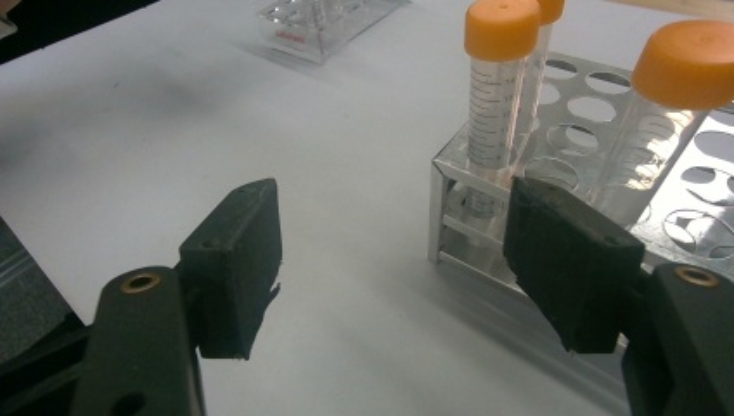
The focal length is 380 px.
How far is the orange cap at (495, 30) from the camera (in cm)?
10.2
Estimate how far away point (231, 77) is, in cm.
34.7
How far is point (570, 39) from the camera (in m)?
0.337
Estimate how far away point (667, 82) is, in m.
0.084
